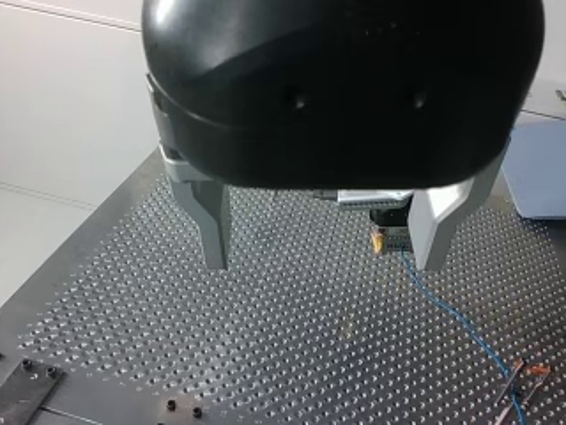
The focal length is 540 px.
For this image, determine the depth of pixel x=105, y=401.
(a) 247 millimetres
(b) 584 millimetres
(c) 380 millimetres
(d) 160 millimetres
b
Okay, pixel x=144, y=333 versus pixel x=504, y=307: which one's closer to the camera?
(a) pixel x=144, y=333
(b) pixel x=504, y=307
a
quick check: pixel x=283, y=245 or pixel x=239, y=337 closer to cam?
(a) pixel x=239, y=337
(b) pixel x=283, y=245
a
